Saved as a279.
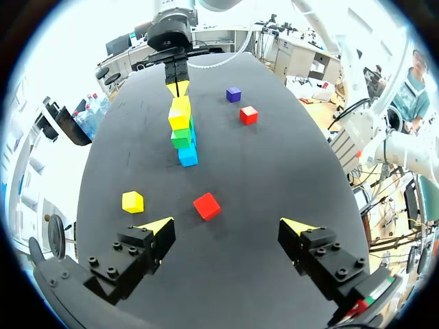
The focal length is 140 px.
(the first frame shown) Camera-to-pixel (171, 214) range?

Roughly 22.5 cm

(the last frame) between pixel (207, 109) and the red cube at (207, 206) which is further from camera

Pixel (207, 109)

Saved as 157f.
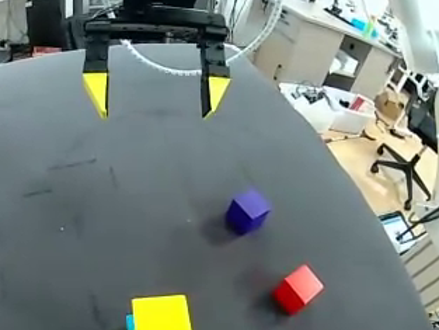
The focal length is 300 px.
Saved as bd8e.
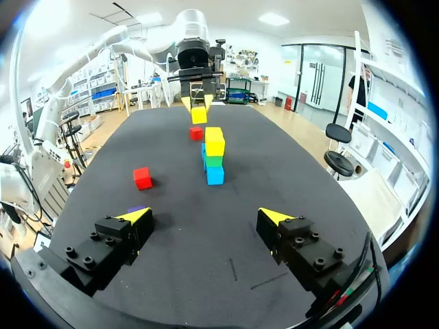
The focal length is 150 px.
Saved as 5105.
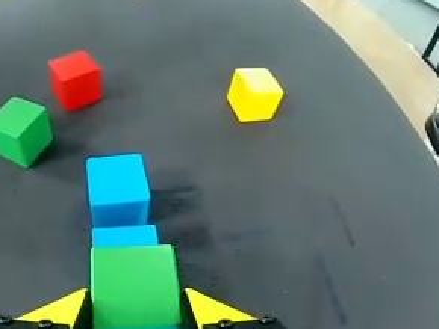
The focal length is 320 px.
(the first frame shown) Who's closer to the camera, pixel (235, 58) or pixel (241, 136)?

Pixel (241, 136)

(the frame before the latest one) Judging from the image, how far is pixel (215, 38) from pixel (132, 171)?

Roughly 457.0 cm

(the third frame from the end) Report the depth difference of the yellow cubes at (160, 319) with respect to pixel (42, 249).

Roughly -9.7 cm

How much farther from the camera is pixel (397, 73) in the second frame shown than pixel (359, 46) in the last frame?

142.4 cm

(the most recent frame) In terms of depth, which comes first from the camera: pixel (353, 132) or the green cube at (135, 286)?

The green cube at (135, 286)

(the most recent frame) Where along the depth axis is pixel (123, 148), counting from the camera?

Roughly 20.7 cm

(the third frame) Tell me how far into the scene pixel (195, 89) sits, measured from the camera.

Roughly 339.5 cm

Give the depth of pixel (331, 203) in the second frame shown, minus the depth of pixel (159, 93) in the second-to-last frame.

-296.8 cm

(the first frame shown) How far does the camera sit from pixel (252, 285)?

Roughly 16.7 cm

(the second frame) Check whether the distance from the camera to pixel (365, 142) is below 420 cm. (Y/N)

Y

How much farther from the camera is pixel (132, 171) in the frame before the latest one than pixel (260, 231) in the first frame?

9.1 cm

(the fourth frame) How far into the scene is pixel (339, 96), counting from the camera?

Roughly 31.6 cm

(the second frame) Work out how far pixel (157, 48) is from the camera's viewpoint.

Roughly 62.0 cm

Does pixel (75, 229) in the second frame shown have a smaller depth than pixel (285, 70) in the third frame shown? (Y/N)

Y

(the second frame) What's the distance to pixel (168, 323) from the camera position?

Roughly 13.6 cm

